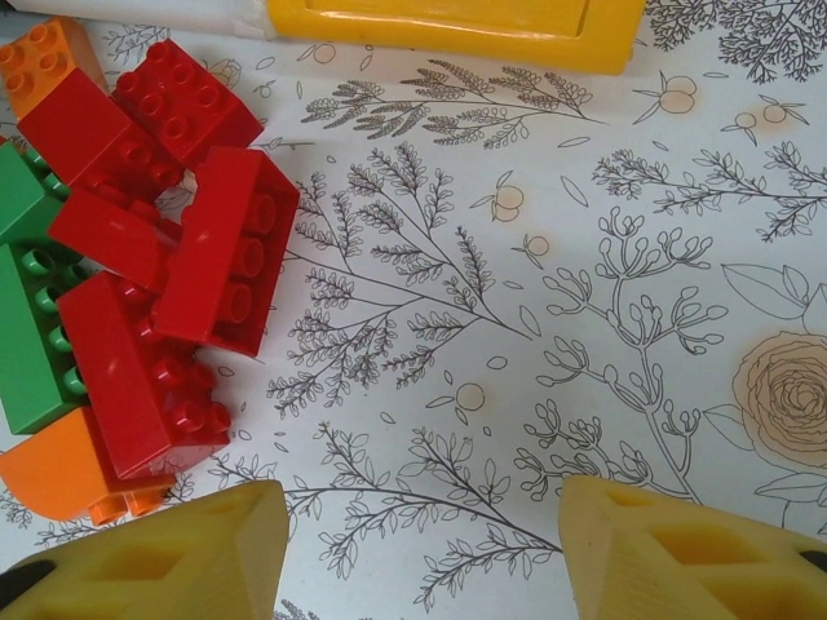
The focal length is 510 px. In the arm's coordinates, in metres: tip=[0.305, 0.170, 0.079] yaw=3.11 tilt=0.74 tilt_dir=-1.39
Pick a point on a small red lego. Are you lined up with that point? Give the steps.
Small red lego: at (194, 115)
Spot straight below the gripper: (462, 482)
Gap right in the picture ≈ -0.090 m
Gap up in the picture ≈ 0.129 m
Picture right, in the arm's axes = (cos(yaw), sin(yaw)) = (cos(3.11), sin(3.11)) = (-1.000, 0.032)
Picture up, in the arm's axes = (-sin(yaw), cos(yaw)) = (-0.032, -1.000)
Move = gap right × picture right + gap up × picture up = -0.090 × (-1.000, 0.032) + 0.129 × (-0.032, -1.000) = (0.086, -0.132) m
Target = tip + move = (0.305, 0.170) + (0.086, -0.132) = (0.391, 0.038) m
Distance to move = √(0.086² + (-0.132)²) = 0.158 m
Lined up (within 0.02 m)? 0.158 ≥ 0.02, so no
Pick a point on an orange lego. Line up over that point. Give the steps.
Orange lego: at (58, 474)
Spot straight below the gripper: (462, 482)
Gap right in the picture ≈ -0.116 m
Gap up in the picture ≈ 0.004 m
Picture right, in the arm's axes = (cos(yaw), sin(yaw)) = (cos(3.11), sin(3.11)) = (-1.000, 0.032)
Picture up, in the arm's axes = (-sin(yaw), cos(yaw)) = (-0.032, -1.000)
Move = gap right × picture right + gap up × picture up = -0.116 × (-1.000, 0.032) + 0.004 × (-0.032, -1.000) = (0.116, -0.008) m
Target = tip + move = (0.305, 0.170) + (0.116, -0.008) = (0.421, 0.162) m
Distance to move = √(0.116² + (-0.008)²) = 0.116 m
Lined up before moving (within 0.02 m)? 0.116 ≥ 0.02, so no
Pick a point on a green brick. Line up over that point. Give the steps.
Green brick: at (41, 386)
Spot straight below the gripper: (462, 482)
Gap right in the picture ≈ -0.126 m
Gap up in the picture ≈ 0.030 m
Picture right, in the arm's axes = (cos(yaw), sin(yaw)) = (cos(3.11), sin(3.11)) = (-1.000, 0.032)
Picture up, in the arm's axes = (-sin(yaw), cos(yaw)) = (-0.032, -1.000)
Move = gap right × picture right + gap up × picture up = -0.126 × (-1.000, 0.032) + 0.030 × (-0.032, -1.000) = (0.125, -0.034) m
Target = tip + move = (0.305, 0.170) + (0.125, -0.034) = (0.430, 0.136) m
Distance to move = √(0.125² + (-0.034)²) = 0.130 m
Lined up before moving (within 0.02 m)? 0.130 ≥ 0.02, so no
